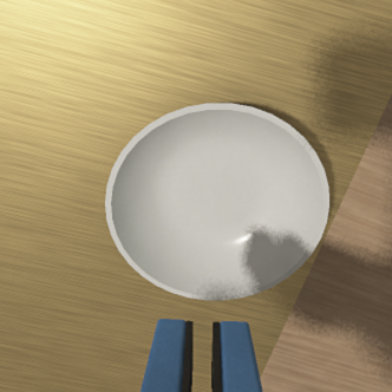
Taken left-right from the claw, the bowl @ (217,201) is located 0.3 inches right.
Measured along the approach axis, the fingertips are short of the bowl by 4.0 inches.
